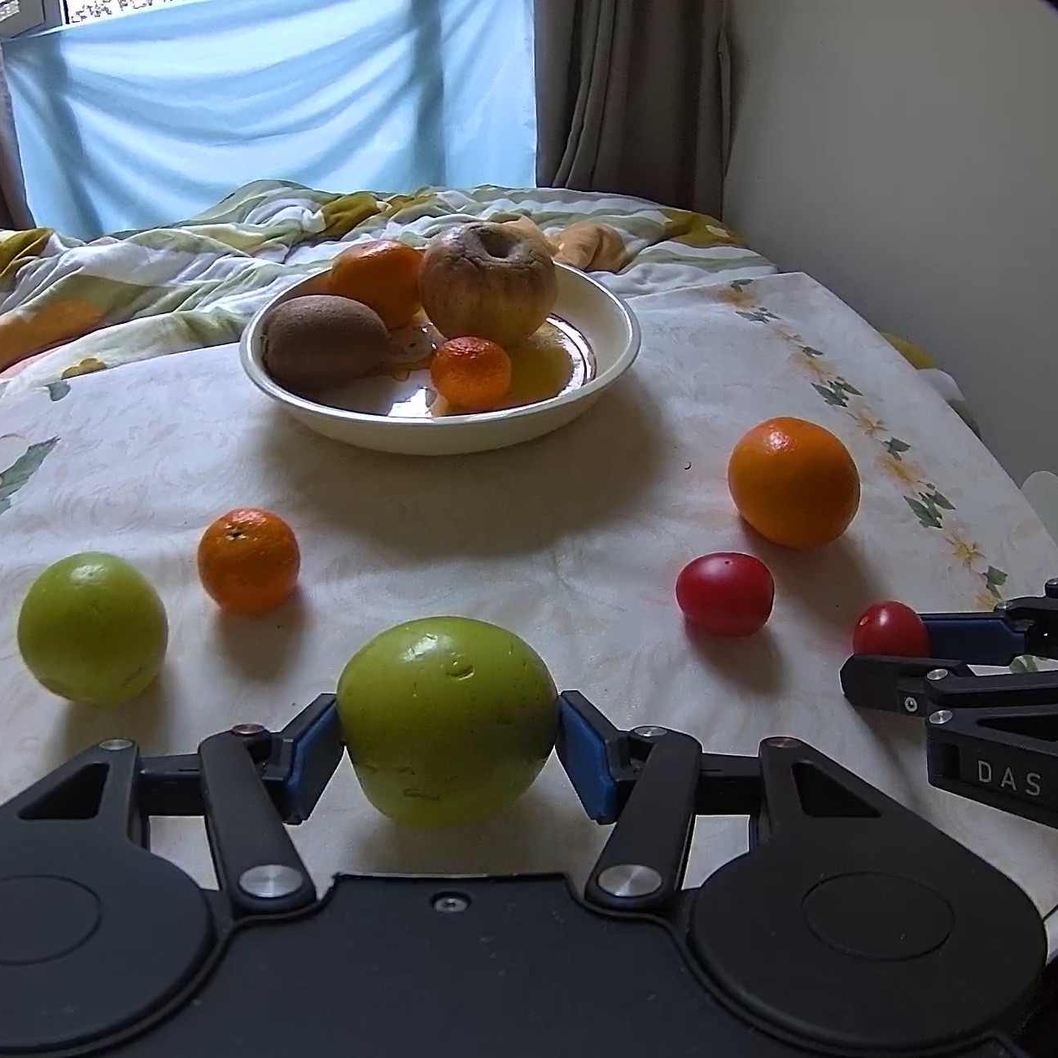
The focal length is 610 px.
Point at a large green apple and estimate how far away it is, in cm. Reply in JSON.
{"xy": [446, 717], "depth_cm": 12.1}
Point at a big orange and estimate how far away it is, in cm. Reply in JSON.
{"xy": [792, 481], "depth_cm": 19.9}
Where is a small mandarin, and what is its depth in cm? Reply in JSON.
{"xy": [470, 371], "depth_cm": 25.3}
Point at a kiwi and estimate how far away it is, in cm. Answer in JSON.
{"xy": [325, 340], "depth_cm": 26.4}
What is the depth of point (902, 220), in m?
0.64
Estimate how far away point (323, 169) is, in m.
1.23
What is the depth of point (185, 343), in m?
0.67
